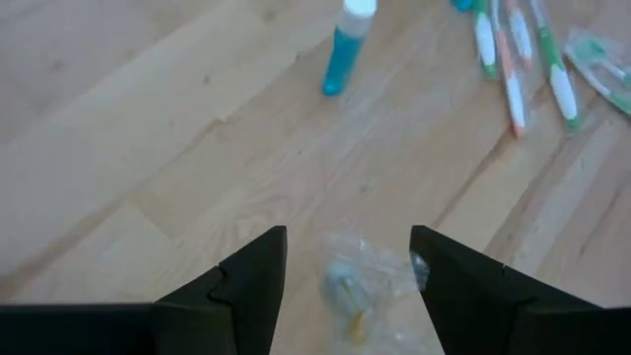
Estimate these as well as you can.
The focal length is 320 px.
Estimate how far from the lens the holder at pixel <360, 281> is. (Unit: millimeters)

251

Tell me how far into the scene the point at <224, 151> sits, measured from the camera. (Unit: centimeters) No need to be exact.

27

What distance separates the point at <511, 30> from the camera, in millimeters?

345

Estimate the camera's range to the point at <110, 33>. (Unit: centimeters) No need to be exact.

28

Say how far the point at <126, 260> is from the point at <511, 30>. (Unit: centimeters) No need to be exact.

43

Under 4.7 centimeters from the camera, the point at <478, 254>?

Nope

